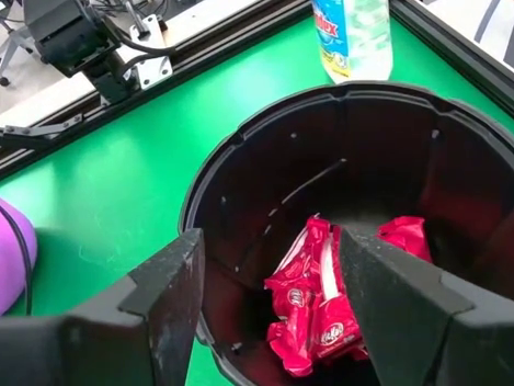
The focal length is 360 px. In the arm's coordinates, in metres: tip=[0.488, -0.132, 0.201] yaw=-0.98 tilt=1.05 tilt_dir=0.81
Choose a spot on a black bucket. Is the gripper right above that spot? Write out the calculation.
Black bucket: at (362, 154)
Where the gripper would land: (339, 352)
Offset right in the image: about 0.041 m
Offset up in the image: about 0.119 m
Image right, in the arm's axes = (cos(yaw), sin(yaw)) = (cos(-0.98), sin(-0.98)) = (0.557, -0.830)
Image up, in the arm's axes = (-sin(yaw), cos(yaw)) = (0.830, 0.557)
Move = offset right * image right + offset up * image up = 0.041 * (0.557, -0.830) + 0.119 * (0.830, 0.557) = (0.122, 0.032) m
New position = tip + move = (0.488, -0.132) + (0.122, 0.032) = (0.610, -0.100) m
Length of the move = sqrt(0.122^2 + 0.032^2) = 0.126 m
Lined up (within 0.02 m)? 0.126 >= 0.02, so no
